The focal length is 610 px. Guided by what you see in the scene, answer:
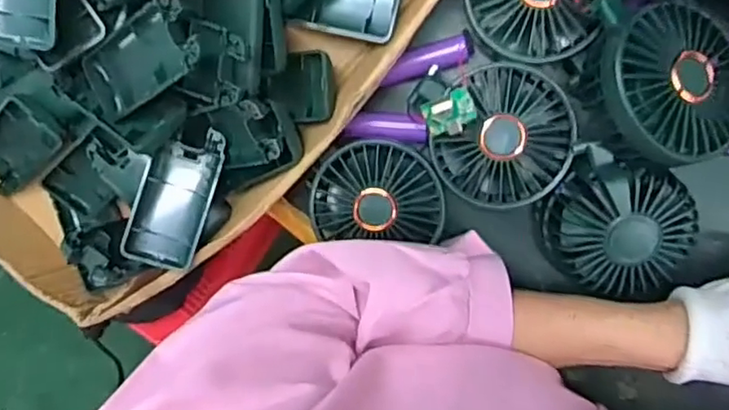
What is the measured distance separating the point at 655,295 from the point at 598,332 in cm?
4.3

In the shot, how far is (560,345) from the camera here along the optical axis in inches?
14.70

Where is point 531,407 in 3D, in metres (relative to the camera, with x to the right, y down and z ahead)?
(0.088, 0.107, 0.320)

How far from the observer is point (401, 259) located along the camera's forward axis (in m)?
0.368

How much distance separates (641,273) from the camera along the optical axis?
364mm

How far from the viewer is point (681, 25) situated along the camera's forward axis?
1.054 feet

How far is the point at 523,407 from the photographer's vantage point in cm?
31.8

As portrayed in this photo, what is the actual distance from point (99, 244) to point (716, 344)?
38.0cm

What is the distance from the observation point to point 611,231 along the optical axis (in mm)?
354

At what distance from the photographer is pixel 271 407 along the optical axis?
0.823ft

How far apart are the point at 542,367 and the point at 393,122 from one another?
18.3 centimetres

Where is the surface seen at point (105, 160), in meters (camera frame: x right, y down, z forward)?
(-0.175, -0.030, 0.410)

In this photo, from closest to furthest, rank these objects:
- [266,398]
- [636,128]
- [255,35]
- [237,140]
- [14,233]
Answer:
1. [266,398]
2. [636,128]
3. [255,35]
4. [237,140]
5. [14,233]

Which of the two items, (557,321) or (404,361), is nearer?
(404,361)

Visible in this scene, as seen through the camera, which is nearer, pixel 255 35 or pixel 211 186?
pixel 255 35

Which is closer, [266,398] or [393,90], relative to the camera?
[266,398]

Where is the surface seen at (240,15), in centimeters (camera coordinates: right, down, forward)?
(-7.5, -11.4, 36.4)

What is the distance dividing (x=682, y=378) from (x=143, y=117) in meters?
0.359

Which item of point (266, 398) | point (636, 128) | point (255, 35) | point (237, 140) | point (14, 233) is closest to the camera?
point (266, 398)

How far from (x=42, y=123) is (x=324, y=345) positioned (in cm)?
26.5

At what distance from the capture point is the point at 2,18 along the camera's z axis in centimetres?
34.6

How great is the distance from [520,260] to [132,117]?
0.277 meters

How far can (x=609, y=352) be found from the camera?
0.364 m
